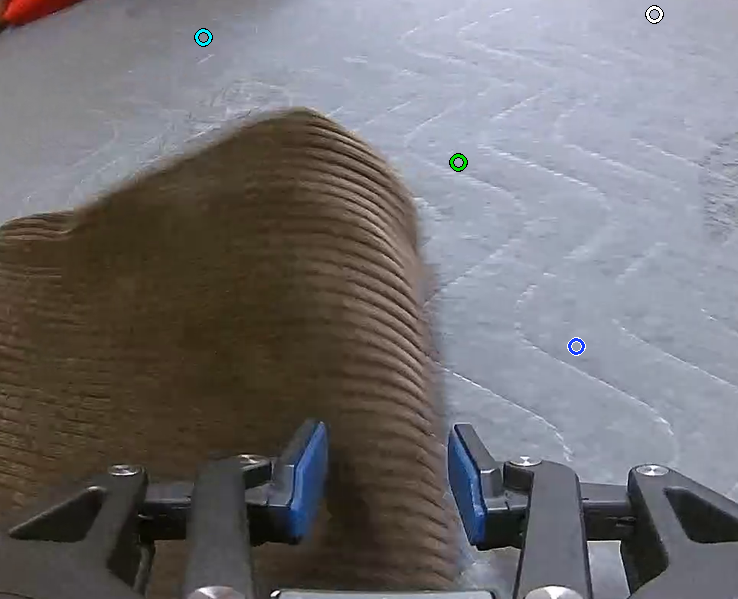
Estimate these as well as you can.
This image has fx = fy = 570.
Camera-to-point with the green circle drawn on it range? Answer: 0.384 meters
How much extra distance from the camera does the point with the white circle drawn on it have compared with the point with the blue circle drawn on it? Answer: 0.189 meters
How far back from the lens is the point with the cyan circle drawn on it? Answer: 0.552 meters
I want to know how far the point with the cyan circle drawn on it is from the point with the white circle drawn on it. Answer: 0.473 meters
